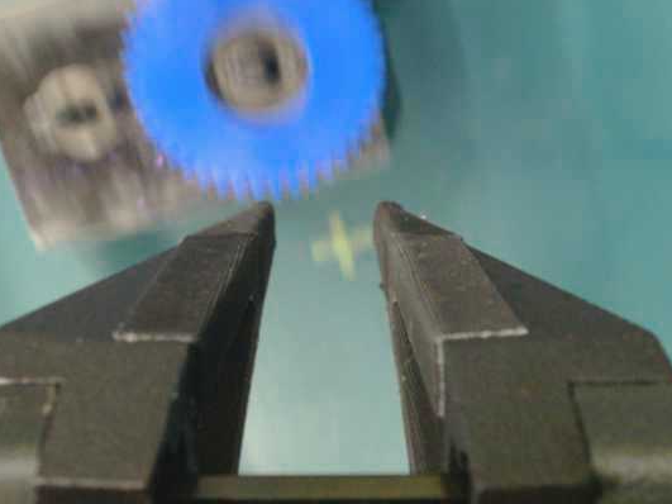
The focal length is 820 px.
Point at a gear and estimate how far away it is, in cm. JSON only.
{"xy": [253, 57], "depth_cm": 27.6}
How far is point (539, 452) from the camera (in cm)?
7.8
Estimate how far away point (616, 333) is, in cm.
8.8
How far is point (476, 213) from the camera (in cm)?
34.7
